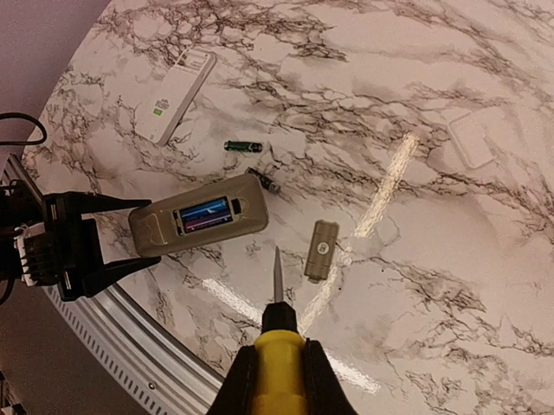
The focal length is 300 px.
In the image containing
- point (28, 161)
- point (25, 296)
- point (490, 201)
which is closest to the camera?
point (490, 201)

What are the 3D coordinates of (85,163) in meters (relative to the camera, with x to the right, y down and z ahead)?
(-0.295, -0.066, 0.411)

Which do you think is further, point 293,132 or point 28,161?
point 28,161

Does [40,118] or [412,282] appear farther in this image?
[40,118]

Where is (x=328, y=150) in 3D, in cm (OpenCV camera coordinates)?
(6.0, -5.7, 30.1)

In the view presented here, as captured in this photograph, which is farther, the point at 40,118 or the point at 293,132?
the point at 40,118

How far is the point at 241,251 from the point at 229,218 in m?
0.081

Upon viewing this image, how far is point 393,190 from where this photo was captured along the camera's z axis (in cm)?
27.7

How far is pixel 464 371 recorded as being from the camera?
22.7 centimetres

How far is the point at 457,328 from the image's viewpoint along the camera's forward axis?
238 millimetres

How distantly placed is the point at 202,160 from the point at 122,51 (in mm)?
291

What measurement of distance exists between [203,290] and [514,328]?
0.343m

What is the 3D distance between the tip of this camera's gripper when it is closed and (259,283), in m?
0.212

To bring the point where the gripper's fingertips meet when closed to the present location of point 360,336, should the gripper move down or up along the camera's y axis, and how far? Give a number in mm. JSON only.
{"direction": "down", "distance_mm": 78}

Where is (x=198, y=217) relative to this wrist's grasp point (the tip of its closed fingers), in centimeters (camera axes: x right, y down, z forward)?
(-6.2, -4.1, 15.2)

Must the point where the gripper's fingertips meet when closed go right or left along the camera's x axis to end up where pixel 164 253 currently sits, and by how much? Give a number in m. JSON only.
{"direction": "left", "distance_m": 0.098}

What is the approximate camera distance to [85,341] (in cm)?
36.7

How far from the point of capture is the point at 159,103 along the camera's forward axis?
0.356 meters

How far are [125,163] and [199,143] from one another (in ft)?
0.400

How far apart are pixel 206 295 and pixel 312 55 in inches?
11.93

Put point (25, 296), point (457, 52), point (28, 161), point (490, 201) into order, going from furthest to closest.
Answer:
1. point (28, 161)
2. point (25, 296)
3. point (457, 52)
4. point (490, 201)

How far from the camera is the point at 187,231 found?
9.74 inches

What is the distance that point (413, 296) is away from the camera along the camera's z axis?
0.257 metres

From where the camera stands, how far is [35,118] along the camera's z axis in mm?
510

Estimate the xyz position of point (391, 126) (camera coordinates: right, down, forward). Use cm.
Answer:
(12.5, -8.1, 28.5)

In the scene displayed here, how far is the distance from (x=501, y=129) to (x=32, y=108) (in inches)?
32.68

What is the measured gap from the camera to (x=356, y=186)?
28.8 cm
